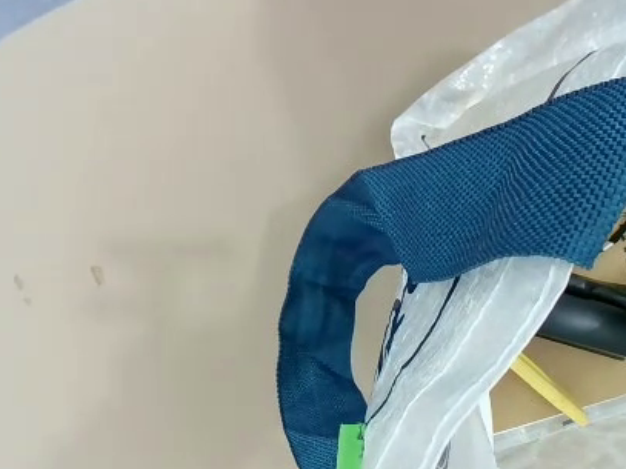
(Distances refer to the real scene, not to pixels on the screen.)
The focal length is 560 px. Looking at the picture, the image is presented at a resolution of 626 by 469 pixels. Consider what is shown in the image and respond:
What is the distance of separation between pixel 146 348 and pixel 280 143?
0.165 metres

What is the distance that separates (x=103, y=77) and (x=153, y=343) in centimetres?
19.4

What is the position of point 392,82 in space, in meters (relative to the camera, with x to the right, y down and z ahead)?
(0.054, -0.108, 0.381)

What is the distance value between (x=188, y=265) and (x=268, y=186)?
75 mm

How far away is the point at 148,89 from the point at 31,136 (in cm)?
9.4

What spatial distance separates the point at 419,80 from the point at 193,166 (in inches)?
6.59

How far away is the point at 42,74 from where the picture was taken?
37.9cm

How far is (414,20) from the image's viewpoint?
0.376 m

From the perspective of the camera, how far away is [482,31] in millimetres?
379

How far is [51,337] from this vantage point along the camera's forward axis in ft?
1.170

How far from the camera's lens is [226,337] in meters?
0.366

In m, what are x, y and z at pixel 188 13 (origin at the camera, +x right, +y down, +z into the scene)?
(-0.093, -0.163, 0.384)

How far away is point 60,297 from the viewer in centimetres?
36.1

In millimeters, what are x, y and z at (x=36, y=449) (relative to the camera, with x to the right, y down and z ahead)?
(-202, 147, 345)

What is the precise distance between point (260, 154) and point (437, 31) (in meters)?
0.153

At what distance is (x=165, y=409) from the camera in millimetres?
357

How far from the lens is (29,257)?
36.2 cm

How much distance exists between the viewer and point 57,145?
0.373 m
